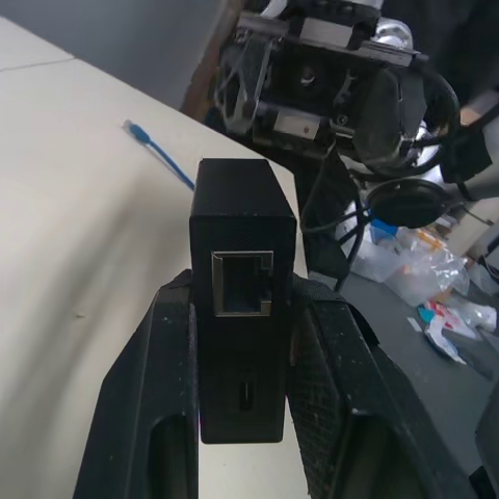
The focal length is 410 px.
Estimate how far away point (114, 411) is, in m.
0.061
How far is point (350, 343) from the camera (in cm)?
6.7
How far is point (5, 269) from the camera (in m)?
0.221
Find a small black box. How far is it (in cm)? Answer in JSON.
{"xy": [242, 226], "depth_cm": 7.5}
